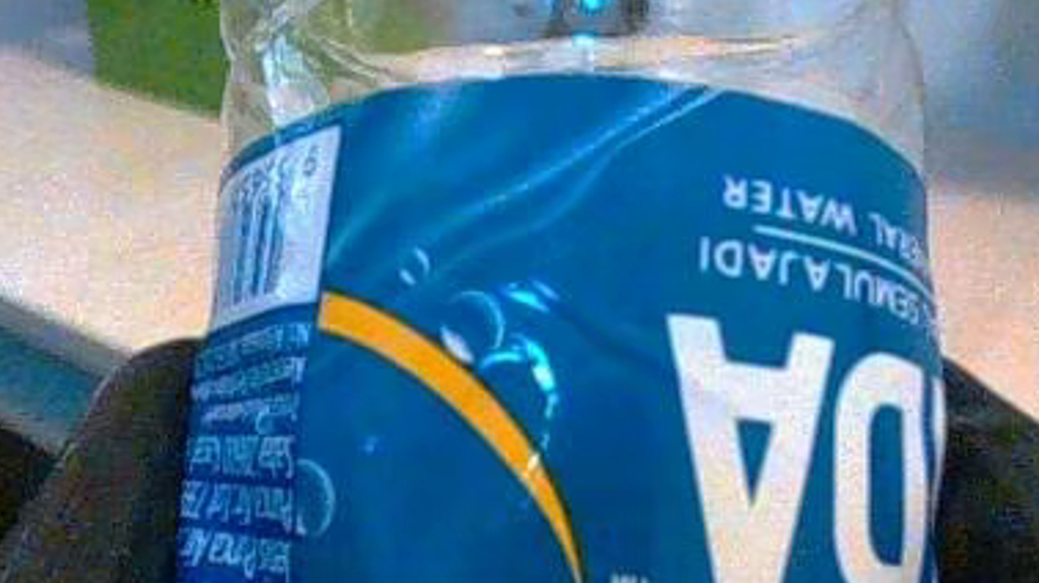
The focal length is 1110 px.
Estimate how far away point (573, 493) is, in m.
0.06
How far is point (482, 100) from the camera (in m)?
0.07
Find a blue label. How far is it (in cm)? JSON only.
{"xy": [564, 427], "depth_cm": 6.1}
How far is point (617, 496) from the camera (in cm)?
6.1
